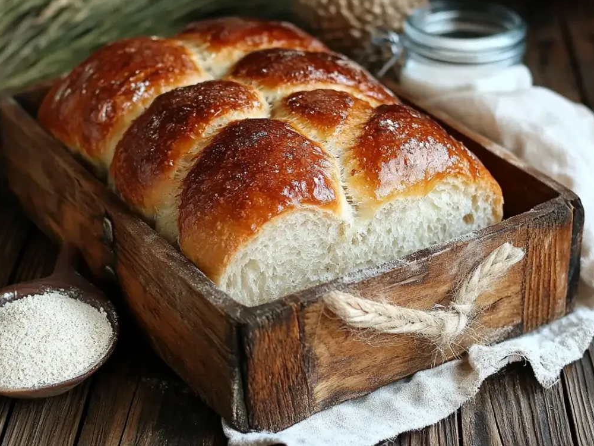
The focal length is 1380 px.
[request] Which object lies further away from the lens, the pile of flour or the glass jar @ x=463, y=50?
[reply] I think the glass jar.
[request] Determine the physical width of the rustic wooden box.
[reply] Approximately 7.2 inches.
[request] Of the wooden spoon and the rustic wooden box, which lies nearer to the camera?
[reply] Closer: the rustic wooden box
